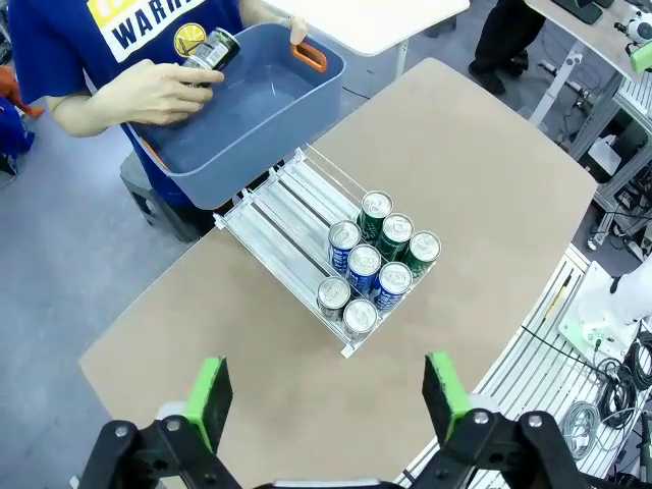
**Question:** In this image, which is closer: the point at (238, 408) or the can-loaded dispenser at (280, 223)? Return JSON.
**Answer:** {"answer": "point at (238, 408)"}

**Question:** Looking at this photo, would you say the point at (214, 70) is nearer to the camera than the point at (484, 73)? Return JSON.
**Answer:** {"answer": true}

**Question:** what is distance between the point at (392, 159) and the can-loaded dispenser at (280, 223)
Report lengths in millimeters. Return JSON.
**Answer:** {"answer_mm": 287}

**Question:** Distance of the point at (506, 254) from the lens (millimeters)? Return JSON.
**Answer:** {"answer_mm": 711}

**Question:** If I'm looking through this camera, how far away is the point at (30, 304) (millimeters)? Return JSON.
**Answer:** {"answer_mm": 1550}

